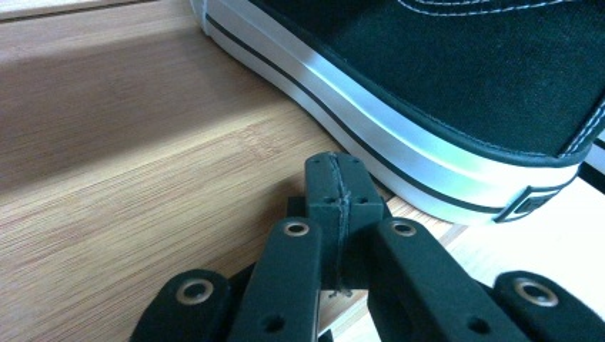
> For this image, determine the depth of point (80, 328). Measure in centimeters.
roughly 8.3 cm
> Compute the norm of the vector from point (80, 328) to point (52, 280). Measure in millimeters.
roughly 18 mm
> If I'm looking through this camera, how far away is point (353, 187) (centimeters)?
roughly 8.8 cm
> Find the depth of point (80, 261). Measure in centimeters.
roughly 9.4 cm
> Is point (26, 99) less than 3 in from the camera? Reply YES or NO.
NO
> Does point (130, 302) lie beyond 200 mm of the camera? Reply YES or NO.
NO
